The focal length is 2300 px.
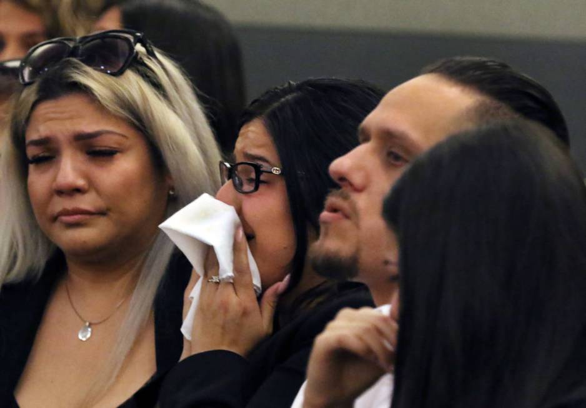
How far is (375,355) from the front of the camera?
12.2 feet

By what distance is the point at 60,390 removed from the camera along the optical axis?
6.16 metres

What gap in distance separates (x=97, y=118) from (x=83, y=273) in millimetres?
500

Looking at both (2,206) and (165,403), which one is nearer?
(165,403)

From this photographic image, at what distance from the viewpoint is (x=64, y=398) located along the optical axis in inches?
241

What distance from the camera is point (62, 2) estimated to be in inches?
335

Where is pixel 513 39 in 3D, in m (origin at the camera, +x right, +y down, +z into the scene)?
(0.93, -0.70, 9.70)

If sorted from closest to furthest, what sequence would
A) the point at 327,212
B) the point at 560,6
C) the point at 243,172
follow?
the point at 327,212
the point at 243,172
the point at 560,6

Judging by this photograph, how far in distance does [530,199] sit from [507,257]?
11cm

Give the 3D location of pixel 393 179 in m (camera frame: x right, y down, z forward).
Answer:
(0.20, -0.05, 4.50)

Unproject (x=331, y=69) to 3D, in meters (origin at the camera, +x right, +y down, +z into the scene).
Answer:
(0.17, -0.59, 10.09)

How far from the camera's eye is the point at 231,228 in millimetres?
5520

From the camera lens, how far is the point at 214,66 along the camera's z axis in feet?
25.1

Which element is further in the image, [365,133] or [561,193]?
[365,133]

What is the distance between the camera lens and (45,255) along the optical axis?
6836mm

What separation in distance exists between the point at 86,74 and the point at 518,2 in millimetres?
3641

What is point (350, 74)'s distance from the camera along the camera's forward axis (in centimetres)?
1011

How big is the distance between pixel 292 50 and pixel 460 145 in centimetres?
667

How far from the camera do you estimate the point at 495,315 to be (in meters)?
3.29

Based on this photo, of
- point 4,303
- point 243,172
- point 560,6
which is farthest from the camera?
point 560,6

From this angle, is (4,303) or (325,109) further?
(4,303)

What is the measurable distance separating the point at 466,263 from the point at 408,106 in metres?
1.29

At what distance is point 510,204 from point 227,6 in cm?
703
